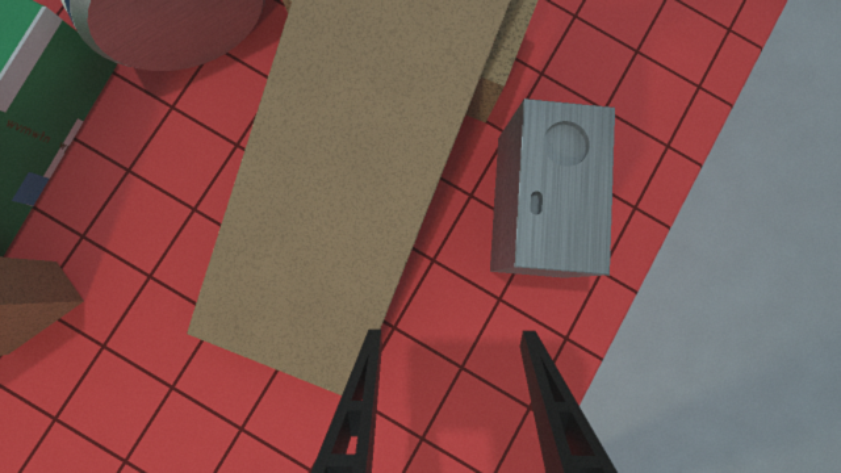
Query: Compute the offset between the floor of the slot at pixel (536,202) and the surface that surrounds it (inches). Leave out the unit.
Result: 0.2
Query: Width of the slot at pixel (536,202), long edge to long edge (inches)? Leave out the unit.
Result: 0.2
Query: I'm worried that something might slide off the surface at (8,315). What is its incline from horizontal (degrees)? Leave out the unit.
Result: 90
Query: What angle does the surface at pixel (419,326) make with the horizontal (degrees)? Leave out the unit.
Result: 0
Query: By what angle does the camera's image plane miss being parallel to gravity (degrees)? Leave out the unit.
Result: 83
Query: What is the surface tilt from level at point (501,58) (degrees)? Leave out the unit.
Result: 0
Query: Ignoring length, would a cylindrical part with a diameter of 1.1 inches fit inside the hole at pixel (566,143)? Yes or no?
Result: no
